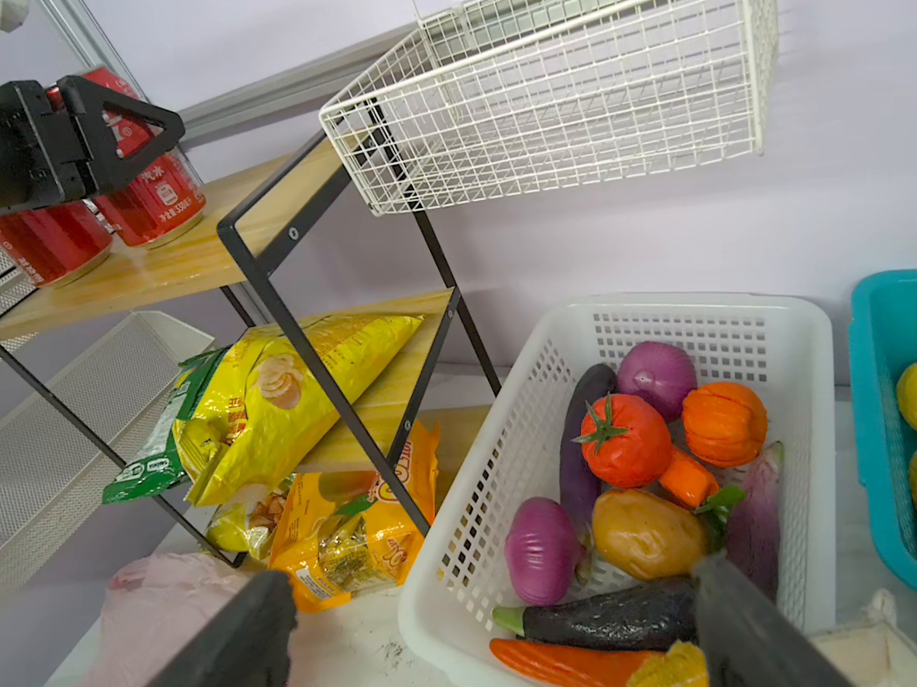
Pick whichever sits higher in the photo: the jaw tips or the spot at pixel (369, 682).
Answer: the jaw tips
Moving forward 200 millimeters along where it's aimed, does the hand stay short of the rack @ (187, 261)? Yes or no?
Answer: yes
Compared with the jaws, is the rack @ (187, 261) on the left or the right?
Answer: left
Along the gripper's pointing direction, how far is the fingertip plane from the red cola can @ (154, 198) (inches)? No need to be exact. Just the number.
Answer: 12
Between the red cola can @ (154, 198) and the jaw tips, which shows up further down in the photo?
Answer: the jaw tips
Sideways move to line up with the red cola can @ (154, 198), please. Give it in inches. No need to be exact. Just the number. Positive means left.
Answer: 9
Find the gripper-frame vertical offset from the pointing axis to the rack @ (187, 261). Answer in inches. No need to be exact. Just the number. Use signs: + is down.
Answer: 2
